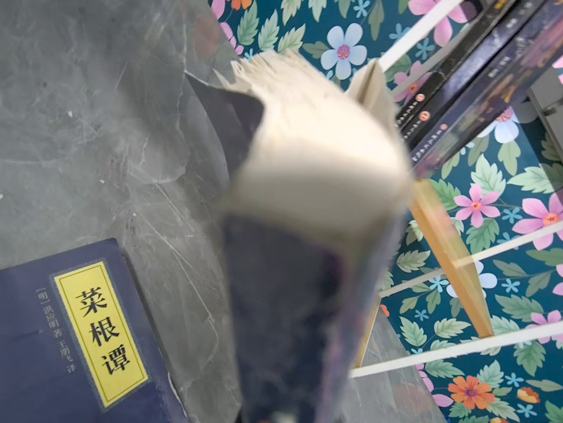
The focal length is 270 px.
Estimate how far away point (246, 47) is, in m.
0.609
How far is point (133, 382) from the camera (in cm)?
20.2
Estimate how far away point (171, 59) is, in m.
0.412
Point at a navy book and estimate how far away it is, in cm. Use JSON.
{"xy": [24, 383], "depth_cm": 16.5}
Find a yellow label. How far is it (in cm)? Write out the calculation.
Position in the image: (86, 289)
Endpoints: (78, 269), (126, 393)
Apparent span = √((126 - 78)² + (393 - 269)²) = 133 px
Physical span ≈ 9.2 cm
Distance from the camera = focal length × physical span / apparent span = 270 × 9.2 / 133 = 18.7 cm
